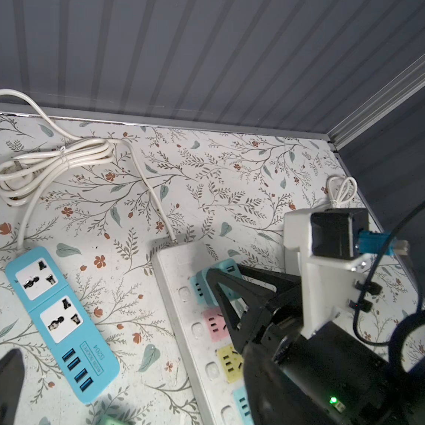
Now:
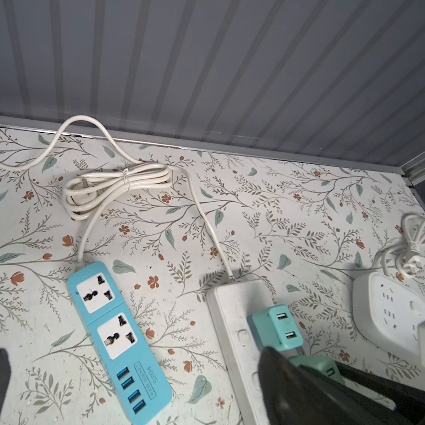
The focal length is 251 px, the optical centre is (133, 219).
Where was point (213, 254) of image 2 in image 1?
[159, 228]
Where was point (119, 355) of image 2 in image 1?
[63, 338]
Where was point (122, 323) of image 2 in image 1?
[66, 306]
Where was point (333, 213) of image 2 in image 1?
[269, 179]
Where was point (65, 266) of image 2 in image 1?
[3, 255]
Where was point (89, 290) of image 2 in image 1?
[29, 277]
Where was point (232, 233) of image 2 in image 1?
[177, 206]
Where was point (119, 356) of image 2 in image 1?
[63, 338]
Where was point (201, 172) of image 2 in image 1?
[145, 148]
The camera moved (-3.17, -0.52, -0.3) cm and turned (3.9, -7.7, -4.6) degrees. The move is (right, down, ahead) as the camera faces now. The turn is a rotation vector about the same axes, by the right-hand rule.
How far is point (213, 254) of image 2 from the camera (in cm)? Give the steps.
Same point in image 1: (159, 228)
Lens distortion: small
Corrected for the turn = (159, 228) rotated by (-3.9, 7.7, 4.6) degrees = (192, 249)
Parallax in x = 192 − 213 = -21 px
Pixels from centre = 192 − 133 = 59 px
Depth = (focal length × move right − pixels from centre × move ahead) ÷ parallax = (251 × (-3.17) − 59 × (-0.3)) ÷ (-21) = (-795.67 − (-17.7)) ÷ (-21) = -777.97 ÷ (-21) = 37.0 cm
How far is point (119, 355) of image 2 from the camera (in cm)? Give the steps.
Same point in image 1: (63, 338)
Lens distortion: small, but non-square pixels can throw off triangulation
Depth ≈ 26.2 cm
